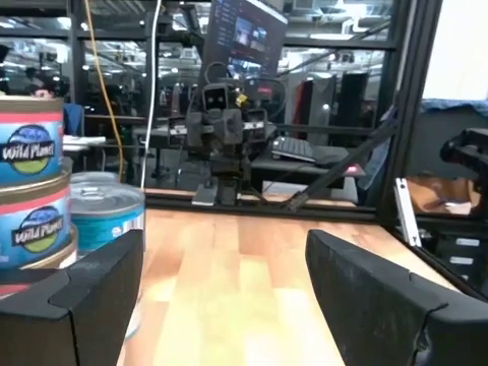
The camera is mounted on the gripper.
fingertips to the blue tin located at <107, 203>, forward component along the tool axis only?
around 15.2 centimetres
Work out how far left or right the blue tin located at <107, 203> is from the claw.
8.4 centimetres to the left
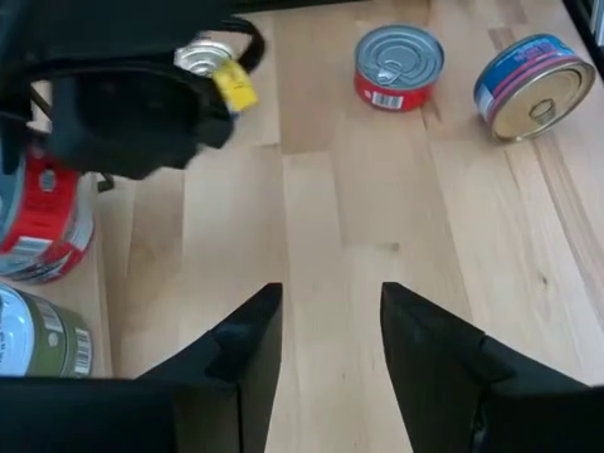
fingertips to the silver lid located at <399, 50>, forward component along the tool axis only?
around 33.4 centimetres
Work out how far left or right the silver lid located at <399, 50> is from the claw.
9.0 centimetres to the right
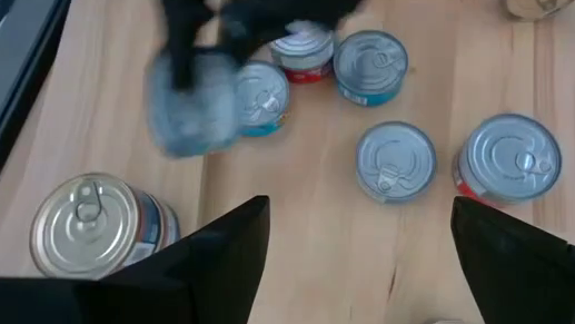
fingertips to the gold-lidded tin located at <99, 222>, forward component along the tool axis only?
around 14.3 centimetres
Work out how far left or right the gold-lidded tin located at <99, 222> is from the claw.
18.3 centimetres to the left
